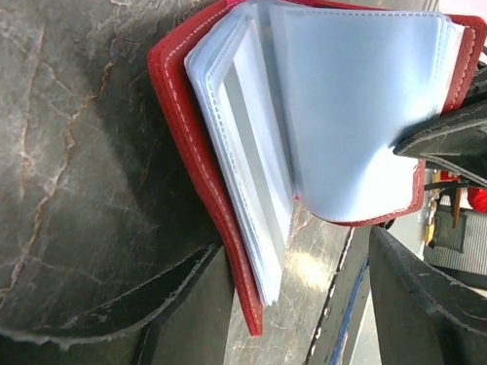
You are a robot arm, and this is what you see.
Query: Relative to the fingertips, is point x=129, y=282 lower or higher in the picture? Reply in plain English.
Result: In the picture, point x=129, y=282 appears lower than the fingertips.
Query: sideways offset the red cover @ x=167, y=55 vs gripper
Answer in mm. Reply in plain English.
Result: Should be 31 millimetres left.
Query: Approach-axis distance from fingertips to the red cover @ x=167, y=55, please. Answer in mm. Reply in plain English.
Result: The red cover @ x=167, y=55: 7 millimetres.
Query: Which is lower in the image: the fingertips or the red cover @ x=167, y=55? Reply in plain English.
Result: In the image, the fingertips appear lower than the red cover @ x=167, y=55.
